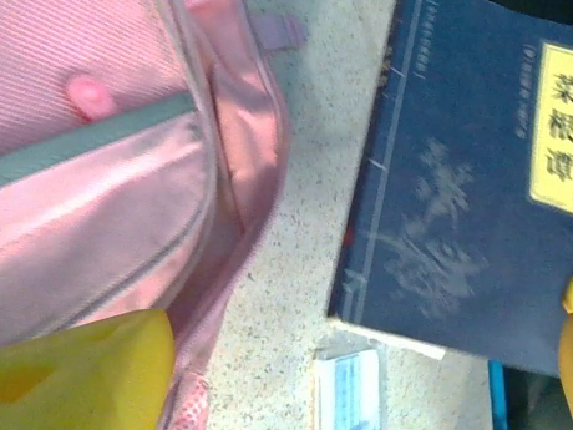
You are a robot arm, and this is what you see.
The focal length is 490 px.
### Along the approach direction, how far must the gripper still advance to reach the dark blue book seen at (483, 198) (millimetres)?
129mm

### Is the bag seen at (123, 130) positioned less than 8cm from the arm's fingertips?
Nope

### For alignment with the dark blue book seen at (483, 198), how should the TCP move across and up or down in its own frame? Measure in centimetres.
Right by 5.6cm and down by 4.7cm

